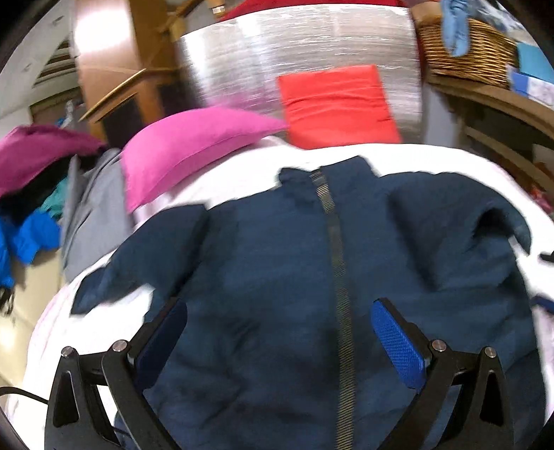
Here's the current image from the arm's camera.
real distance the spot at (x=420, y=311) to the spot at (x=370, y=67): 87.6 centimeters
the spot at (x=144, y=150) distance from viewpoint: 39.4 centimeters
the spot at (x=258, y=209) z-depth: 34.9 centimeters
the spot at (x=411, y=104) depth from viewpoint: 68.4 centimeters
